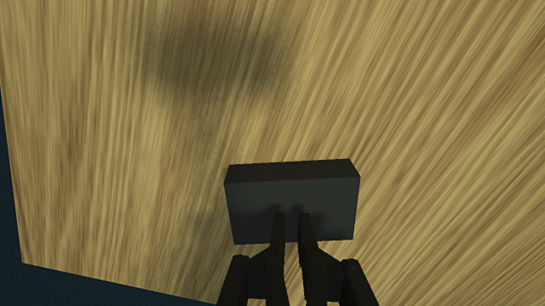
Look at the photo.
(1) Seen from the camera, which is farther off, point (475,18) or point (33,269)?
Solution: point (33,269)
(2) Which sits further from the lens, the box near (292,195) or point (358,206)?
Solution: point (358,206)
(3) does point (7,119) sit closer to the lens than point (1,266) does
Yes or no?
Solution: yes
